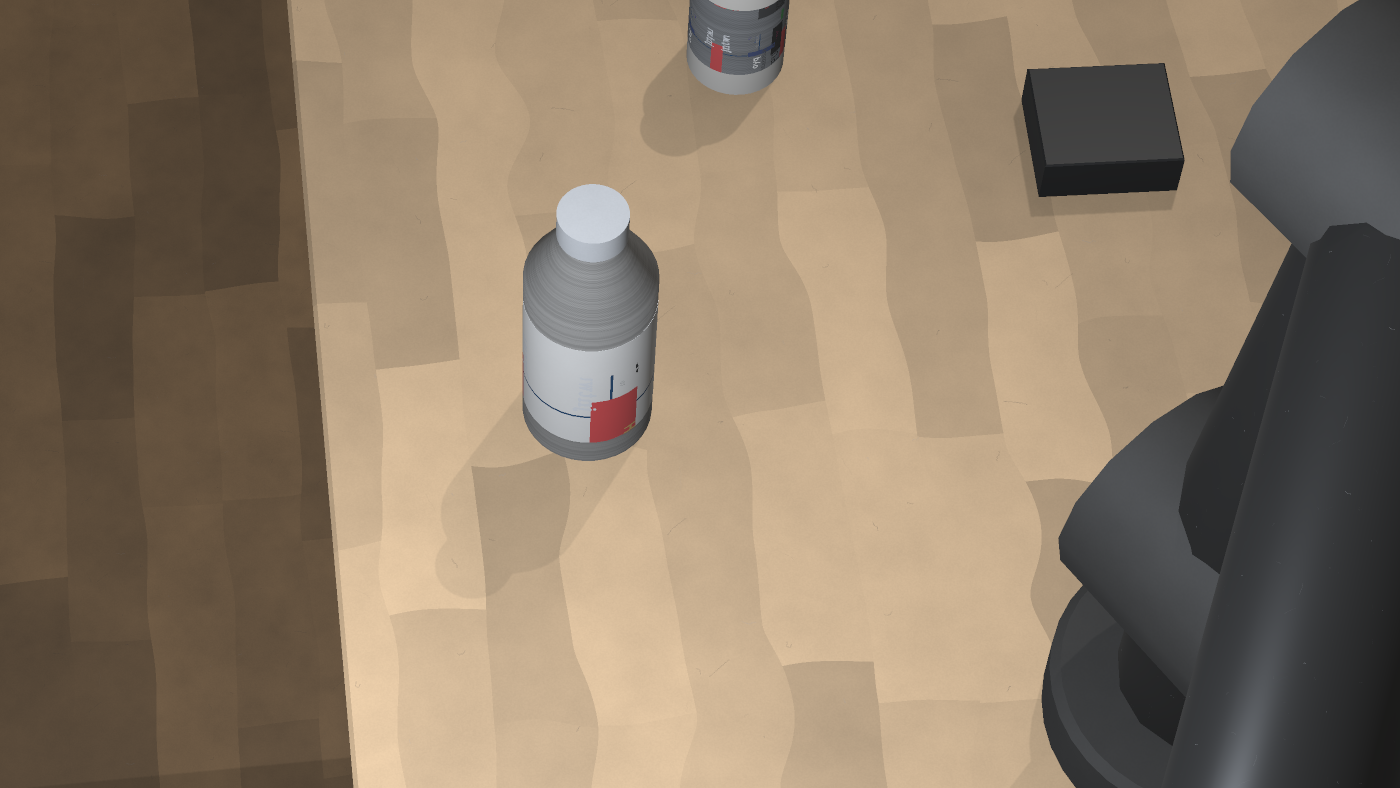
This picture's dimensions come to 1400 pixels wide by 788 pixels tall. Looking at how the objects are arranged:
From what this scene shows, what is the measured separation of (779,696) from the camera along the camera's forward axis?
1.489 metres

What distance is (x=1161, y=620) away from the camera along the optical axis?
4.483 feet

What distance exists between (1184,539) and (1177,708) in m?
0.097

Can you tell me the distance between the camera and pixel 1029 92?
1.646 metres

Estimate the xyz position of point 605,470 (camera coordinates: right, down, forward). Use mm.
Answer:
(-41, 33, 1547)

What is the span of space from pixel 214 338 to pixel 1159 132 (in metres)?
0.985

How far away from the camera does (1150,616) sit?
4.498 feet

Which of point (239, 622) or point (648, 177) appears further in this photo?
point (239, 622)

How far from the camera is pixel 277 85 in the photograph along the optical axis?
101.16 inches

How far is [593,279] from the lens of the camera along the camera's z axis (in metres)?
1.454

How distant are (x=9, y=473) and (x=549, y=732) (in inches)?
39.10

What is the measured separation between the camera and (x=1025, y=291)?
1.609m

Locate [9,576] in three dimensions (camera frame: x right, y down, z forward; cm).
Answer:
(-45.4, 12.0, 233.7)

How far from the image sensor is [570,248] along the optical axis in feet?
4.738

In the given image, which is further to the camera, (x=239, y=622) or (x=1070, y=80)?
(x=239, y=622)

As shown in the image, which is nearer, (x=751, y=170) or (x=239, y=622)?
(x=751, y=170)

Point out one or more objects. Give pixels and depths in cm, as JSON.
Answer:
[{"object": "box", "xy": [1102, 130], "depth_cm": 163.0}]

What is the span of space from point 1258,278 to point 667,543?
1.006 feet
